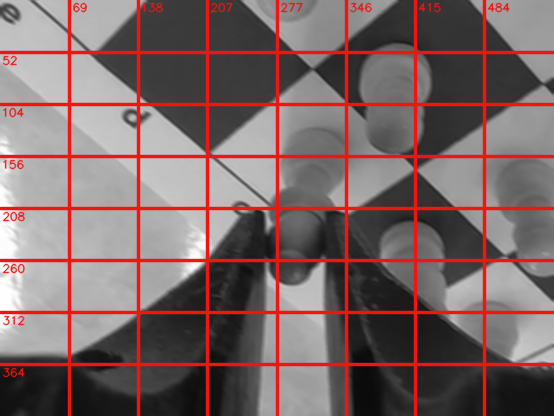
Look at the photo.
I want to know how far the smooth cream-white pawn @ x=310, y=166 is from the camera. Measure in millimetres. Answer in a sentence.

It's 162 mm away.

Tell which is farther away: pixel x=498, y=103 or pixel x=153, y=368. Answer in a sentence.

Pixel x=498, y=103 sits farther back.

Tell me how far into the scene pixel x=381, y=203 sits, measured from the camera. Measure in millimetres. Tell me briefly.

Roughly 178 mm from the viewpoint.

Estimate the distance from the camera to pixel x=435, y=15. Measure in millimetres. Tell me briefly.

Roughly 144 mm from the viewpoint.

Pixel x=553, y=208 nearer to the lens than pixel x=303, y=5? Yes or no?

No.

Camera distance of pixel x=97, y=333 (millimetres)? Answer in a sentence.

That's 230 mm.

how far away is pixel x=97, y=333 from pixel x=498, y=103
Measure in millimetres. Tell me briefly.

Approximately 147 mm.

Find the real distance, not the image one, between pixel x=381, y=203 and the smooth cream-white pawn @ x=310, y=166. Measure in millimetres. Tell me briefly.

About 27 mm, straight-line.

